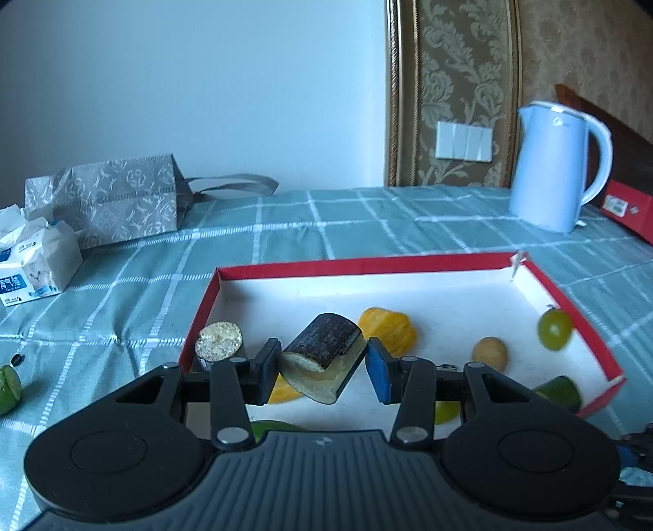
Operator: the red-walled tray @ <360, 265> further than 13 cm from cam
A: Yes
B: No
Robot: A
Operator: Figure out whether pixel <180, 32> or the grey patterned bag @ <114, 199> is nearer the camera.
A: pixel <180, 32>
B: the grey patterned bag @ <114, 199>
Robot: B
Operator: What's the camera-distance offset of pixel <168, 38> beyond pixel <394, 412>?
A: 110.6 cm
B: 55.8 cm
C: 28.2 cm
Robot: C
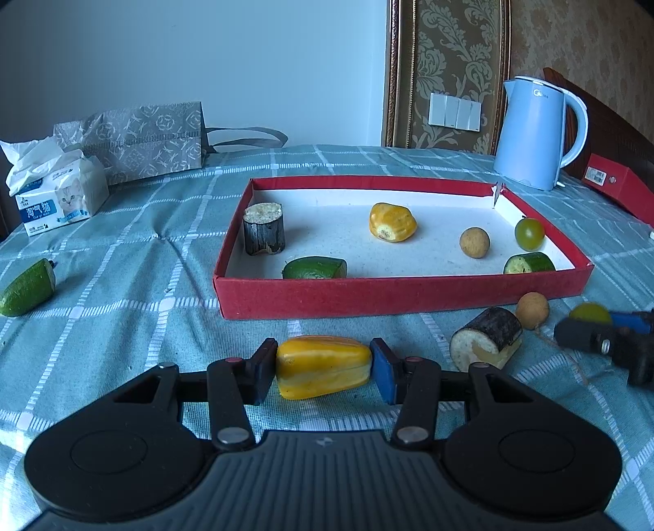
Operator: the kettle @ <536, 130> further than 20 cm from cam
A: No
B: Yes
Robot: B
Operator: Figure out whether the teal cloth @ <123, 253> or the tray @ <400, 292> is nearer the camera.
A: the tray
B: the teal cloth
Robot: A
Operator: What's the camera-distance offset of the bag @ <143, 139> beyond pixel <322, 289>?
A: 23.3 cm
B: 108.0 cm
C: 232.5 cm
D: 50.1 cm
Robot: A
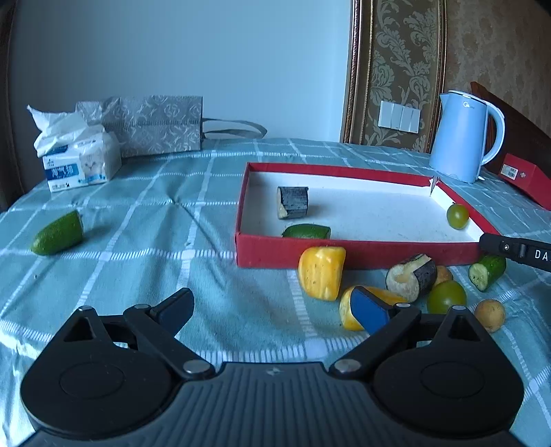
Operator: the tissue pack @ <78, 162> further than 80 cm from cam
A: No
B: Yes
Robot: A
Operator: Figure out whether the eggplant chunk @ <292, 202> or the grey paper bag @ <151, 125> is nearer the camera.
A: the grey paper bag
B: the eggplant chunk
Robot: B
Operator: What's the camera-distance offset of the blue kettle @ <463, 135> beyond the green tomato @ <457, 215>?
A: 20.4 cm
B: 30.9 cm
Robot: A
